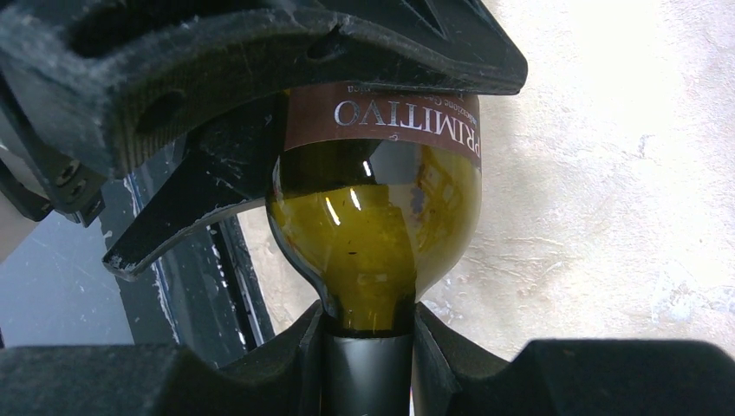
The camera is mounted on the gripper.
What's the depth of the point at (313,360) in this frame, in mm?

78 millimetres

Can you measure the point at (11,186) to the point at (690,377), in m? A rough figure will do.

0.11 metres

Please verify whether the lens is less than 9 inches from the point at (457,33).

Yes

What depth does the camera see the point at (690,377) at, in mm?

32 millimetres

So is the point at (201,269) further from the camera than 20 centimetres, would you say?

Yes

